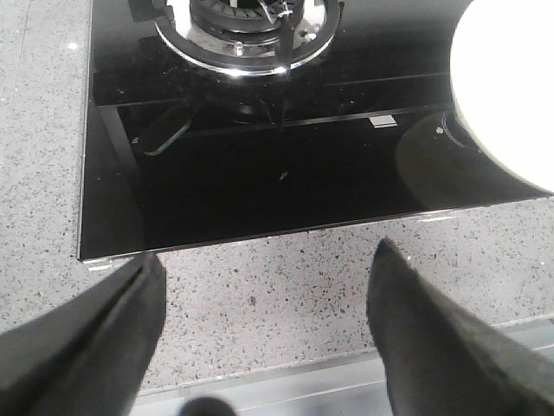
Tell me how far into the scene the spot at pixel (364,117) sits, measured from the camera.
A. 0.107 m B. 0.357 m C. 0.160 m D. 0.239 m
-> B
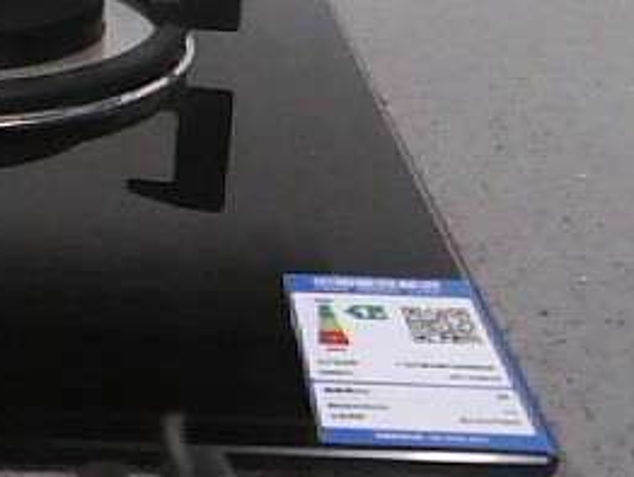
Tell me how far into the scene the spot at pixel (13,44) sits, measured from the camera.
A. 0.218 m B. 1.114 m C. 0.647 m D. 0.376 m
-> D
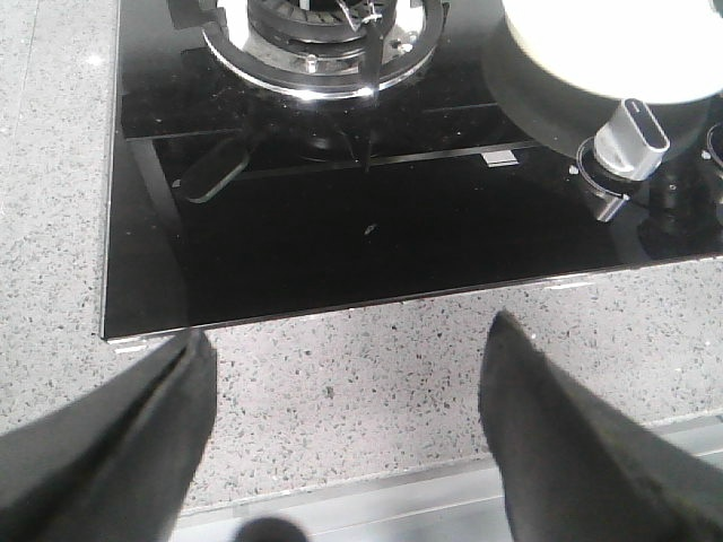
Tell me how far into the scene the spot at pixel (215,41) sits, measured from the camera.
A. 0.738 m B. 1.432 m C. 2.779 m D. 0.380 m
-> D
